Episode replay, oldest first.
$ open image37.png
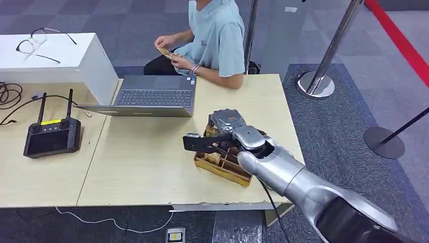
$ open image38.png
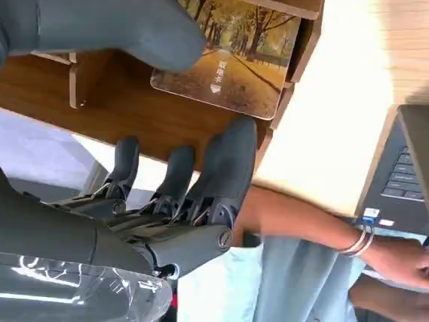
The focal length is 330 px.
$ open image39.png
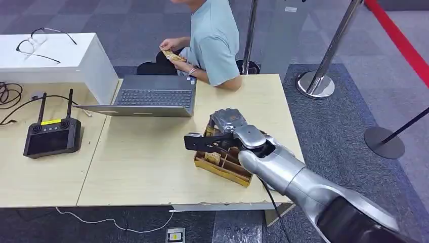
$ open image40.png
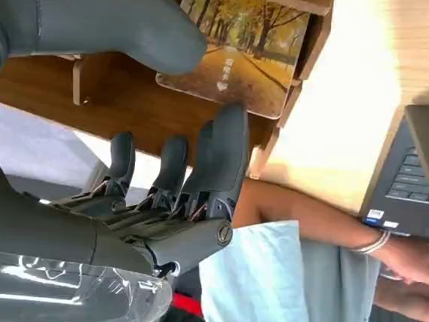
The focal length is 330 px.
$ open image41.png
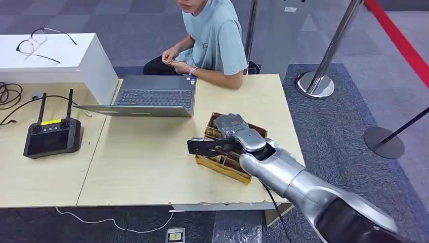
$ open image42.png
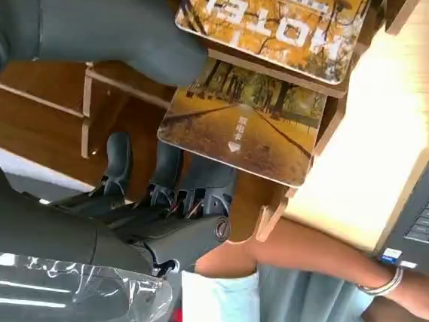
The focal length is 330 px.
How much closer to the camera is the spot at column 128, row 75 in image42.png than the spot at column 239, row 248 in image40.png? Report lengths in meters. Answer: 0.282
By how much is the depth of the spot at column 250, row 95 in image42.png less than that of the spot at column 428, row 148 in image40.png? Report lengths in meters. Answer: 0.089
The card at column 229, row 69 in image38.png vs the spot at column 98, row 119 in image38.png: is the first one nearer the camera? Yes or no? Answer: Yes
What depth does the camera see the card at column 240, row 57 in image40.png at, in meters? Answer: 0.139
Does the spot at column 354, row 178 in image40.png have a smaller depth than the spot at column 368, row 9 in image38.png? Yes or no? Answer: No
